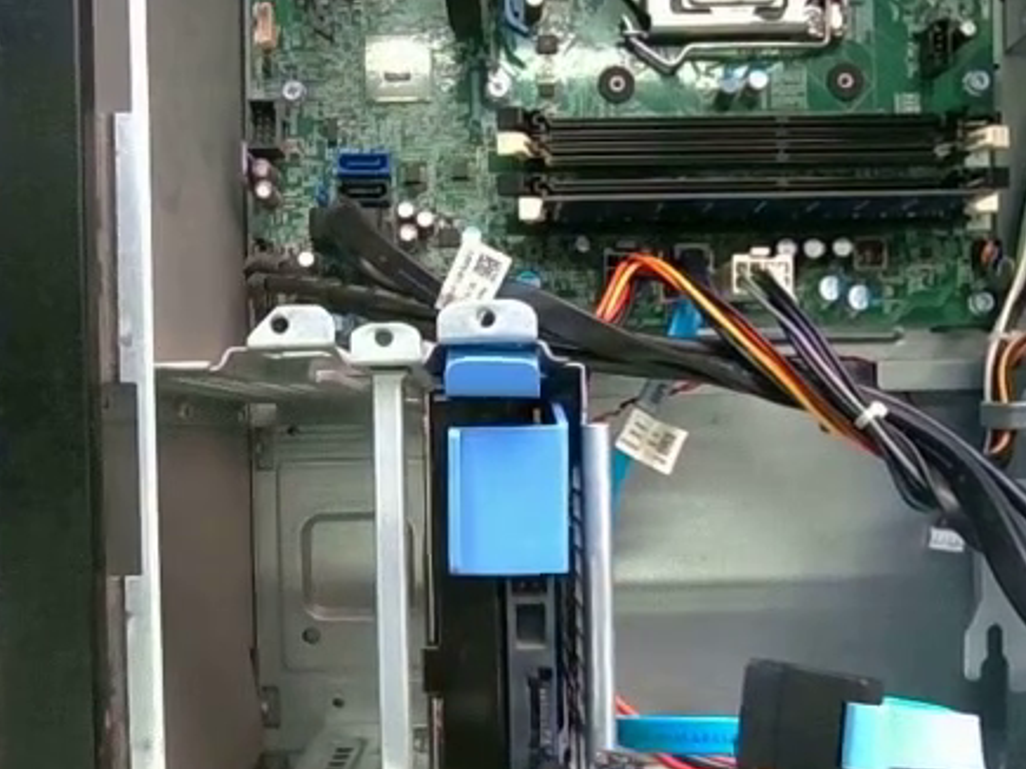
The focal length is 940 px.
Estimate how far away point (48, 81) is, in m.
0.145
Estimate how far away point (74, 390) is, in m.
0.146
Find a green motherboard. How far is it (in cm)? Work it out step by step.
Location: (357, 62)
Opposite edges: (248, 103), (994, 103)
Span in pixels = 994 - 248 = 746 px
True span ≈ 24.2 cm
Depth = focal length · true span / span in pixels = 940 · 24.2 / 746 = 30.5 cm
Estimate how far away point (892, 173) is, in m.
0.298
